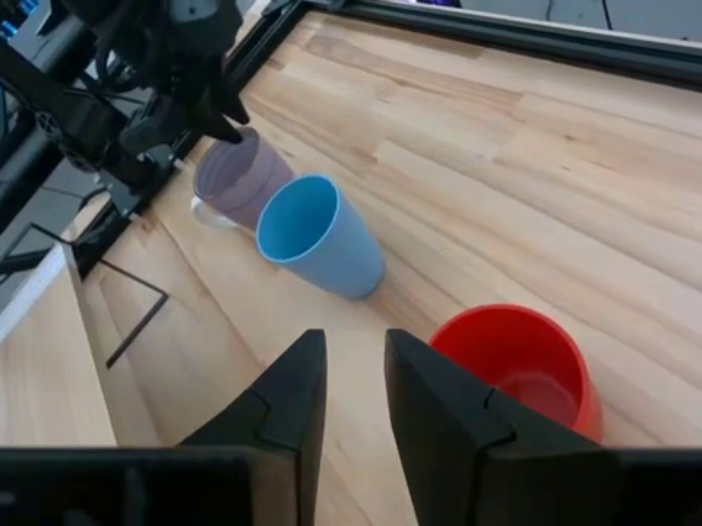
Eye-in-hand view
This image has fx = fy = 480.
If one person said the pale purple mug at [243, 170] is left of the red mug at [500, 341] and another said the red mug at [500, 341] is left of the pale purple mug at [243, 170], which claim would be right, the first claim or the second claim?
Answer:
The first claim.
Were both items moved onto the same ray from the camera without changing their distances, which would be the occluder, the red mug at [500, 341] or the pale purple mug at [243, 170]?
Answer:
The red mug.
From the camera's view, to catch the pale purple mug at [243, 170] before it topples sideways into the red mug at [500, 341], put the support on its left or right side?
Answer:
Right.
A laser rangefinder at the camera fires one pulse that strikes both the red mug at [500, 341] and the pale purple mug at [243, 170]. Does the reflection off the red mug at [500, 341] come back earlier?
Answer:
Yes.
